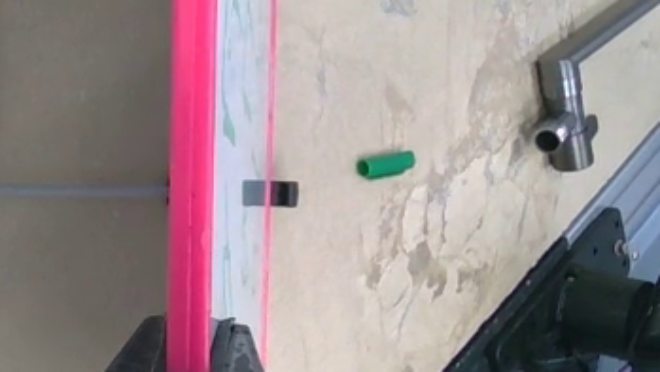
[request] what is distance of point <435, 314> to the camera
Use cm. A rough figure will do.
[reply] 56 centimetres.
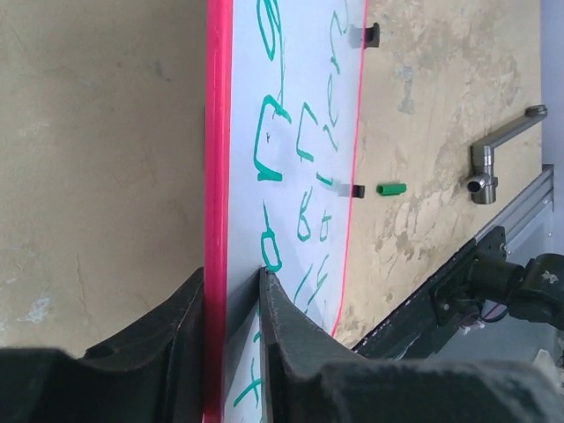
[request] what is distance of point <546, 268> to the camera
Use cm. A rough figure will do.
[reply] 51 centimetres.
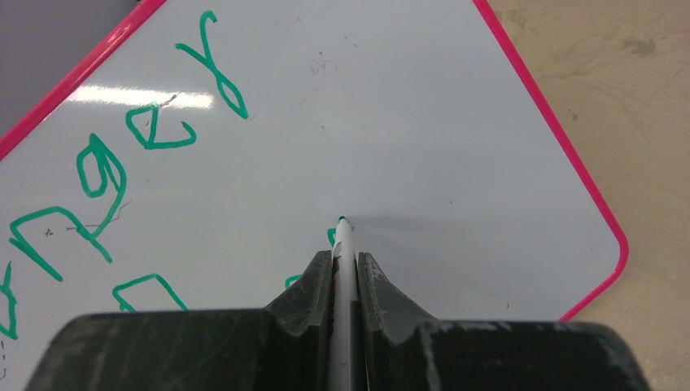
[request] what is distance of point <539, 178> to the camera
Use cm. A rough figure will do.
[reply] 21 centimetres.
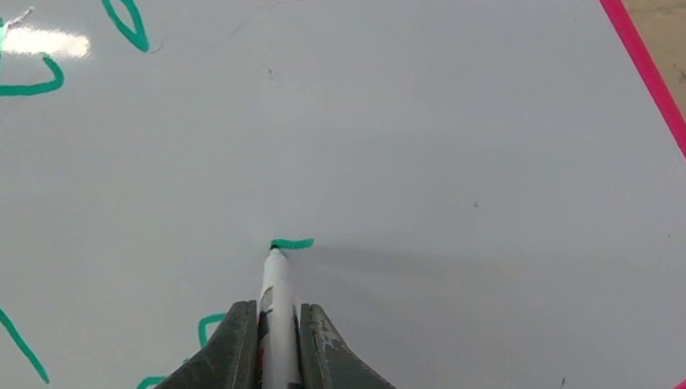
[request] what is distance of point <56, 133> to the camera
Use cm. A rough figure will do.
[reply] 16 centimetres.
